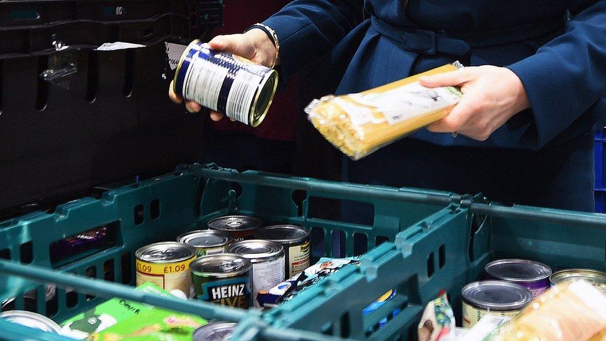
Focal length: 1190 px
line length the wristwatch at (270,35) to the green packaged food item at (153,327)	54.5 centimeters.
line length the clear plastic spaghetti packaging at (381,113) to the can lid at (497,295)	25.4 centimeters.
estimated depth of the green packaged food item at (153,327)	125.8 centimeters.
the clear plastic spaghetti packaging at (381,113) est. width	6.2 centimeters.
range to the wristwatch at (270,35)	165.8 centimeters.
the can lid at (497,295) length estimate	8.1 centimeters.
